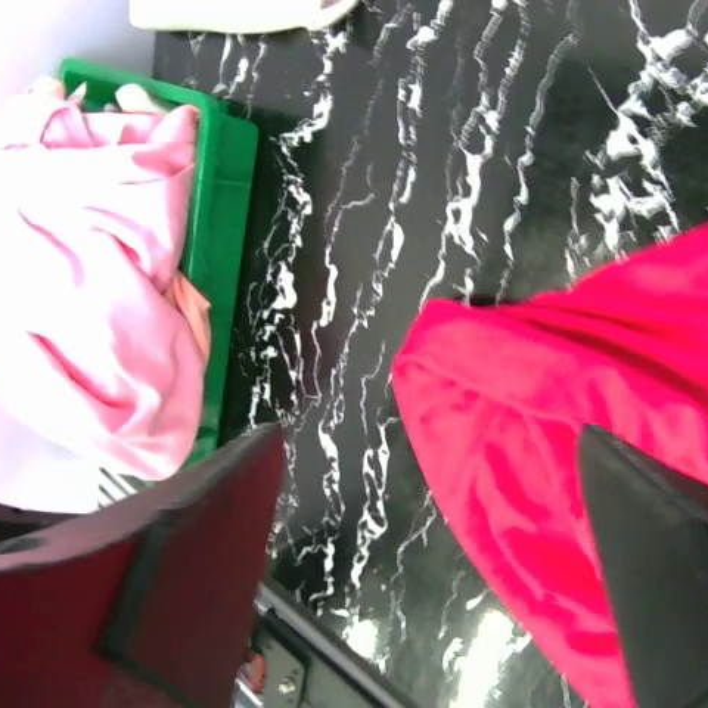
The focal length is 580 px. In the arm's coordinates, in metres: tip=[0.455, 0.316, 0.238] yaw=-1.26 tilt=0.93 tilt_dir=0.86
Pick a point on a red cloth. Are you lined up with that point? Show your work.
Red cloth: at (657, 353)
Spot straight below the gripper: (647, 357)
Error right in the picture ~ 0.005 m
Error up in the picture ~ 0.002 m
Picture right, in the arm's axes = (cos(yaw), sin(yaw)) = (cos(-1.26), sin(-1.26)) = (0.306, -0.952)
Picture up, in the arm's axes = (-sin(yaw), cos(yaw)) = (0.952, 0.306)
Move = error right * picture right + error up * picture up = 0.005 * (0.306, -0.952) + 0.002 * (0.952, 0.306) = (0.003, -0.004) m
Goal = tip + move = (0.455, 0.316) + (0.003, -0.004) = (0.458, 0.312) m
Distance to move = sqrt(0.003**2 + (-0.004)**2) = 0.005 m
Lined up (within 0.02 m)? 0.005 < 0.02, so yes
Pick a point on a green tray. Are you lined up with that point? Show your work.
Green tray: at (227, 140)
Spot straight below the gripper: (647, 357)
Error right in the picture ~ -0.333 m
Error up in the picture ~ 0.160 m
Picture right, in the arm's axes = (cos(yaw), sin(yaw)) = (cos(-1.26), sin(-1.26)) = (0.306, -0.952)
Picture up, in the arm's axes = (-sin(yaw), cos(yaw)) = (0.952, 0.306)
Move = error right * picture right + error up * picture up = -0.333 * (0.306, -0.952) + 0.160 * (0.952, 0.306) = (0.050, 0.366) m
Goal = tip + move = (0.455, 0.316) + (0.050, 0.366) = (0.505, 0.682) m
Distance to move = sqrt(0.050**2 + 0.366**2) = 0.369 m
Lined up (within 0.02 m)? 0.369 >= 0.02, so no
